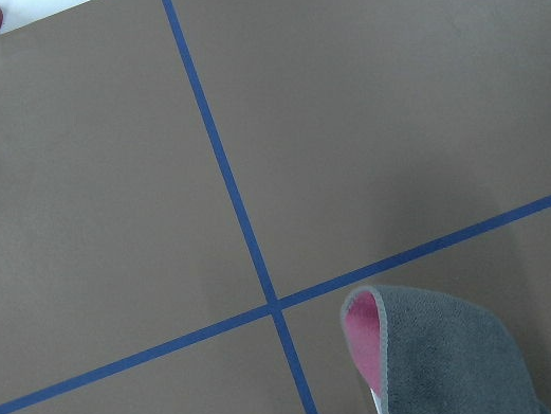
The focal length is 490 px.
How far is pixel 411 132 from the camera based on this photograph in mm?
492

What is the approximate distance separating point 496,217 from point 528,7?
9.17 inches

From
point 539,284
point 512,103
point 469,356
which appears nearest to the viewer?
point 469,356

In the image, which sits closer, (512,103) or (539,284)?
(539,284)

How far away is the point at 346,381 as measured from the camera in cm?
44.3

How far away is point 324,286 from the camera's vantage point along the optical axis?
0.464m

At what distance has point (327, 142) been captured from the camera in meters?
0.498

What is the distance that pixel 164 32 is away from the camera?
54.6 centimetres

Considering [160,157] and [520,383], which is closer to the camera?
[520,383]

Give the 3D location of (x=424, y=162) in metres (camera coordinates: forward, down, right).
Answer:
(0.484, -0.044, 0.147)

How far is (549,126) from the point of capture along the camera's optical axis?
48.2 centimetres

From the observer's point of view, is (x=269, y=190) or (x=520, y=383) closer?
(x=520, y=383)

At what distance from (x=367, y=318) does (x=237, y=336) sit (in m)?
0.158

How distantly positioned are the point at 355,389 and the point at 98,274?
26.7 cm

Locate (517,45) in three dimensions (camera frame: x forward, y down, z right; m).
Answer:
(0.505, -0.168, 0.251)

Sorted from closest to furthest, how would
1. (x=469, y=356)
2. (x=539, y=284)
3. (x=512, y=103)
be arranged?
(x=469, y=356)
(x=539, y=284)
(x=512, y=103)

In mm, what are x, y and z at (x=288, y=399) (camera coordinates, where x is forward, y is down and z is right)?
(444, 172, 11)

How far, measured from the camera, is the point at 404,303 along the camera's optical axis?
31.4 cm

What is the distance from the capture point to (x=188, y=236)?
48.7 cm

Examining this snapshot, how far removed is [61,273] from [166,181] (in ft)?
0.449

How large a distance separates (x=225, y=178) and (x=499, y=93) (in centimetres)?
29.0

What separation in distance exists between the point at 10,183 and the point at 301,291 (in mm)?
327

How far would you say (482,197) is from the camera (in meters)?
0.471
